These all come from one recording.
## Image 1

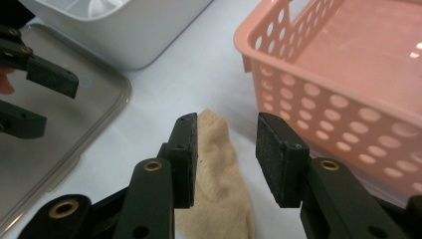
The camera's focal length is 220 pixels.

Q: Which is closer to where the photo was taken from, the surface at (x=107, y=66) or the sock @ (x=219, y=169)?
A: The sock @ (x=219, y=169)
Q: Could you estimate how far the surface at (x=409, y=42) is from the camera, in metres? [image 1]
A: 0.197 meters
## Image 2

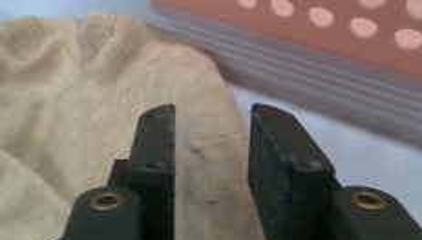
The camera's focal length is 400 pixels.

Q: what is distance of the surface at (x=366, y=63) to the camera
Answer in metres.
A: 0.161 meters
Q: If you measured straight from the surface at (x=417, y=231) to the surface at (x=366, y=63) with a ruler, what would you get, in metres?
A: 0.108 meters
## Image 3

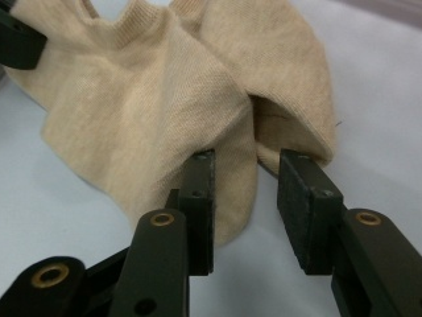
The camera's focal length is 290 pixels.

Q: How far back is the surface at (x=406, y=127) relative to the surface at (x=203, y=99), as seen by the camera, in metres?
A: 0.022 meters
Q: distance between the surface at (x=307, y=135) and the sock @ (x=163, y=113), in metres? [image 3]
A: 0.047 meters
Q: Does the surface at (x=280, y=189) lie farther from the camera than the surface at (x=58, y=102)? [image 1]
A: No
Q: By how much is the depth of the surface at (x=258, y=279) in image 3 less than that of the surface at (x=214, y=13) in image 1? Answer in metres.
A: 0.179 meters
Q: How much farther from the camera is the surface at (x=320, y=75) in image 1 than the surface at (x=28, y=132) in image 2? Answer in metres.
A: 0.037 meters
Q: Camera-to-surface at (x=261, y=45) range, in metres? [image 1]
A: 0.152 meters
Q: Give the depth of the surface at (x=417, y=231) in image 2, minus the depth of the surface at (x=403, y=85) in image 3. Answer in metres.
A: -0.050 meters
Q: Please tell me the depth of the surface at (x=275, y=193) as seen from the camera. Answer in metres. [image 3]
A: 0.100 meters
